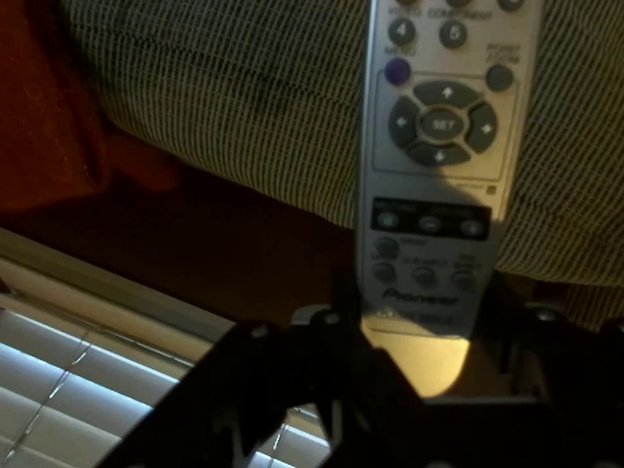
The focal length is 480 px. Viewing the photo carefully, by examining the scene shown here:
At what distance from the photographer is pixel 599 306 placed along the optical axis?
401mm

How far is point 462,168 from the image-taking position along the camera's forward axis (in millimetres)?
128

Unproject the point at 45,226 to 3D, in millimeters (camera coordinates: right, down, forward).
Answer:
(-365, -10, 667)

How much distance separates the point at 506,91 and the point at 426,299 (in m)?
0.064

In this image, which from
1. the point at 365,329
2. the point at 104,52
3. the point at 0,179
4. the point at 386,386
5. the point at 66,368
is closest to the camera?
the point at 386,386

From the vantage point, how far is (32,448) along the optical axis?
0.562 meters

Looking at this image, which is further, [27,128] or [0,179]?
[0,179]

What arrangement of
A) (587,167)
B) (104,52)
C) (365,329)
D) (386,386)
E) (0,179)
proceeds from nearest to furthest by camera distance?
(386,386) → (365,329) → (587,167) → (104,52) → (0,179)

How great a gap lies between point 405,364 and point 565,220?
239mm

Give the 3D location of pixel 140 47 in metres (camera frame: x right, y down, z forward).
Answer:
(-0.124, -0.136, 0.351)

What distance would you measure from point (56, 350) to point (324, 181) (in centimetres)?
46.7

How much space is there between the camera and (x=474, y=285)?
0.465 ft

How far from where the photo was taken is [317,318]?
126 mm

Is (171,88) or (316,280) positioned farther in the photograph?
(316,280)

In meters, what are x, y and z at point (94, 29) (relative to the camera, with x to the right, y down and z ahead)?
(-0.156, -0.147, 0.351)

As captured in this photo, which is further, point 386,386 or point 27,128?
point 27,128

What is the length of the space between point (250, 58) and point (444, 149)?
9.86 inches

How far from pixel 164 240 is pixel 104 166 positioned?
0.296 m

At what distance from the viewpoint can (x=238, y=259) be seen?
640mm

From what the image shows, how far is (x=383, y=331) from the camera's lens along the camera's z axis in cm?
15.3

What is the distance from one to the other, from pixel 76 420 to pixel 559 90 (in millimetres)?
617

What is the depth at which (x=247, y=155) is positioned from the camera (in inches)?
15.07

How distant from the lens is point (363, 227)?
0.141 metres
